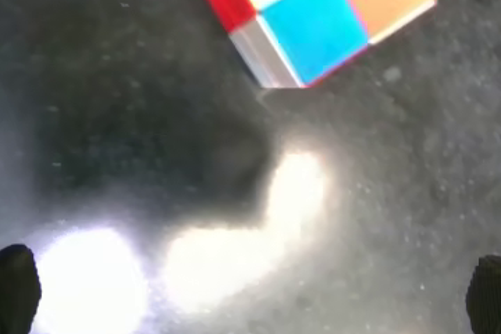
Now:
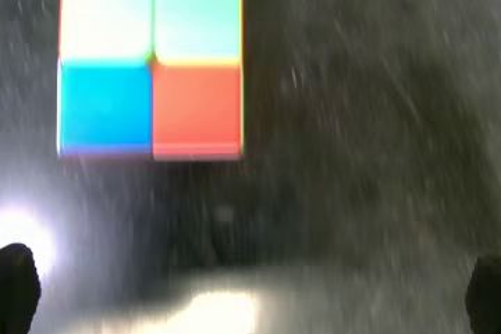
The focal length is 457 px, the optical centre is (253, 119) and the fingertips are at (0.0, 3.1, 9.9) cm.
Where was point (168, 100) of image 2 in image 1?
out of view
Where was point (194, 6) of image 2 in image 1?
out of view
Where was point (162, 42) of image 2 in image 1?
out of view
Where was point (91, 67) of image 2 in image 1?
[287, 1]
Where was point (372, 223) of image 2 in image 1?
out of view
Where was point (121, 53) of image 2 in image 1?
out of view
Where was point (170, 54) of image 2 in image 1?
out of view
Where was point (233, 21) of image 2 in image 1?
out of view
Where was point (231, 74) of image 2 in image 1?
out of view
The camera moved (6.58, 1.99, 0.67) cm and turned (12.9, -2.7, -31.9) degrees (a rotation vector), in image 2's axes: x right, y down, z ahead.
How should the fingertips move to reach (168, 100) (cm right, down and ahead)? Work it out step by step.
Same point in image 1: out of view, so can't triangulate
Depth by eye ≈ 12.2 cm
Right of the camera = (x − centre x) × depth / focal length = (168 − 253) × 12.2 / 457 = -2.3 cm
Down from the camera = (y − centre y) × depth / focal length = (100 − 119) × 12.2 / 457 = -0.5 cm
From the fingertips = (right, down, depth) − fingertips = (-2.3, -0.5, 12.2) − (0.0, 3.1, 9.9) = (-2.3, -3.6, 2.3) cm
If I closed now, would that point be between the fingertips? no
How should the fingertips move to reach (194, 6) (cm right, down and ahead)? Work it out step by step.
Same point in image 1: out of view, so can't triangulate
Depth by eye ≈ 12.5 cm
Right of the camera = (x − centre x) × depth / focal length = (194 − 253) × 12.5 / 457 = -1.6 cm
Down from the camera = (y − centre y) × depth / focal length = (6 − 119) × 12.5 / 457 = -3.1 cm
From the fingertips = (right, down, depth) − fingertips = (-1.6, -3.1, 12.5) − (0.0, 3.1, 9.9) = (-1.6, -6.2, 2.6) cm
If I closed now, would that point be between the fingertips? no
